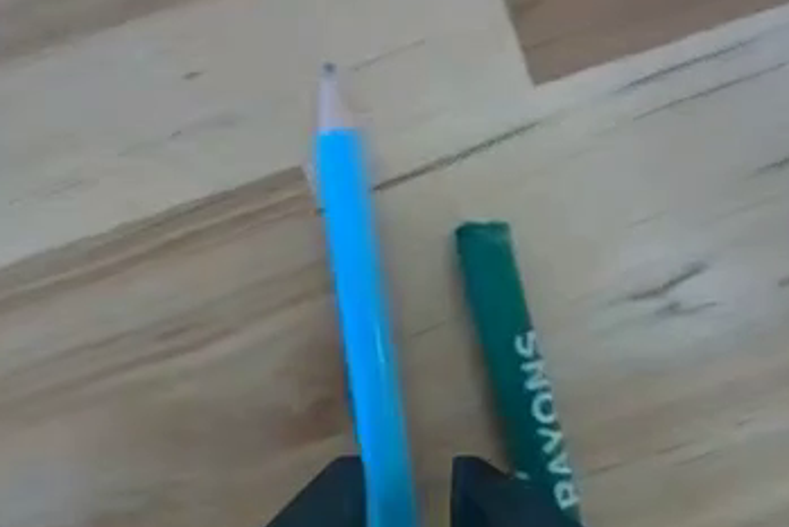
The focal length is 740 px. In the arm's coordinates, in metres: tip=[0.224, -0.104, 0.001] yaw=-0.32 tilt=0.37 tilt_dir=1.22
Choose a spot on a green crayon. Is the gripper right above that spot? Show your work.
Green crayon: at (518, 385)
Spot straight below the gripper: (409, 485)
Error right in the picture ~ 0.019 m
Error up in the picture ~ 0.017 m
Picture right, in the arm's axes = (cos(yaw), sin(yaw)) = (cos(-0.32), sin(-0.32)) = (0.949, -0.315)
Picture up, in the arm's axes = (-sin(yaw), cos(yaw)) = (0.315, 0.949)
Move = error right * picture right + error up * picture up = 0.019 * (0.949, -0.315) + 0.017 * (0.315, 0.949) = (0.023, 0.010) m
New position = tip + move = (0.224, -0.104) + (0.023, 0.010) = (0.247, -0.094) m
Distance to move = sqrt(0.023**2 + 0.010**2) = 0.025 m
Lined up (within 0.02 m)? 0.025 >= 0.02, so no
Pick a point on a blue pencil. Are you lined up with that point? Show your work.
Blue pencil: at (367, 342)
Spot straight below the gripper: (409, 485)
Error right in the picture ~ -0.007 m
Error up in the picture ~ 0.023 m
Picture right, in the arm's axes = (cos(yaw), sin(yaw)) = (cos(-0.32), sin(-0.32)) = (0.949, -0.315)
Picture up, in the arm's axes = (-sin(yaw), cos(yaw)) = (0.315, 0.949)
Move = error right * picture right + error up * picture up = -0.007 * (0.949, -0.315) + 0.023 * (0.315, 0.949) = (0.001, 0.024) m
New position = tip + move = (0.224, -0.104) + (0.001, 0.024) = (0.225, -0.080) m
Distance to move = sqrt(0.001**2 + 0.024**2) = 0.024 m
Lined up (within 0.02 m)? 0.024 >= 0.02, so no
